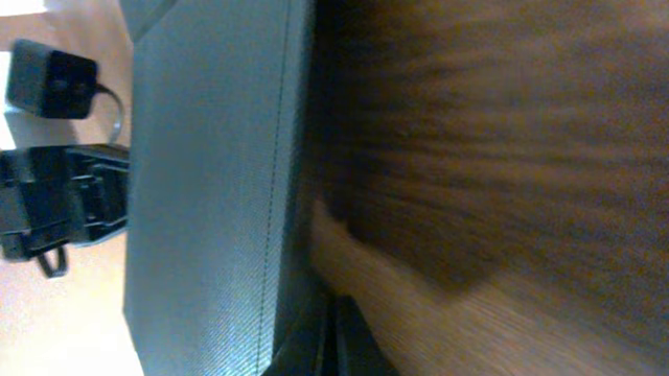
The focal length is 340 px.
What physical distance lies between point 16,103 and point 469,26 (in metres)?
0.26

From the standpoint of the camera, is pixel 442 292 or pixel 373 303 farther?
pixel 373 303

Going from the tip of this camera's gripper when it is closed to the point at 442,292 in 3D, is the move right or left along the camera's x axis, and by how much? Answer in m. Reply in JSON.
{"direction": "right", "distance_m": 0.032}

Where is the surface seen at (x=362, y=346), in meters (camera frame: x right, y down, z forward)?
(0.006, 0.030, 0.064)

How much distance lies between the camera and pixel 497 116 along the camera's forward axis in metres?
0.07

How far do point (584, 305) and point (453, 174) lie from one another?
0.117 feet

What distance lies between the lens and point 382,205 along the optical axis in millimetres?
101

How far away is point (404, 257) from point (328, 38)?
6.7 centimetres

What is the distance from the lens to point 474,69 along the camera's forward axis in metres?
0.06

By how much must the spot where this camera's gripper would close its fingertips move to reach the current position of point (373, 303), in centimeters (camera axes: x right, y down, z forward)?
(1.6, 0.9, 3.4)

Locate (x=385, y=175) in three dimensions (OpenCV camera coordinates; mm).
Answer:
(15, -3, 94)

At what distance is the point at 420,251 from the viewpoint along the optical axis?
0.314 feet

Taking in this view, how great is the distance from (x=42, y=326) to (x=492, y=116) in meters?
1.08

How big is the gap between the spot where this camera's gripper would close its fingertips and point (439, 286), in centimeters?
3.1

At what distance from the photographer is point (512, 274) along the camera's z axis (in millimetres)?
75

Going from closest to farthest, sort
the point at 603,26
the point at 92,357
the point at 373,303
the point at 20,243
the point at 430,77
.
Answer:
the point at 603,26
the point at 430,77
the point at 373,303
the point at 20,243
the point at 92,357

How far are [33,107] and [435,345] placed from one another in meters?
0.26

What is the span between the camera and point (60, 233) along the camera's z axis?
0.716 feet

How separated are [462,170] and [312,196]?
0.221 feet

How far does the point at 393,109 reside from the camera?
0.08 meters

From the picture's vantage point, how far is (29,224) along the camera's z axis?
0.653 ft

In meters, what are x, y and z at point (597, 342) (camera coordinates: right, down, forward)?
(0.053, 0.031, 0.067)

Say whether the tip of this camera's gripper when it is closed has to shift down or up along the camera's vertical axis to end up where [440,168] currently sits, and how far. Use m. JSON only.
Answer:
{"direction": "up", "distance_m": 0.039}

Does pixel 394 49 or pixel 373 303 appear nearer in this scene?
pixel 394 49

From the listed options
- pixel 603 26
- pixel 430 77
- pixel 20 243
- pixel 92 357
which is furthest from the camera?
pixel 92 357

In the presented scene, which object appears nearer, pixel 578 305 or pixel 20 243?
pixel 578 305

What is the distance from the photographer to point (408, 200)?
0.298 feet
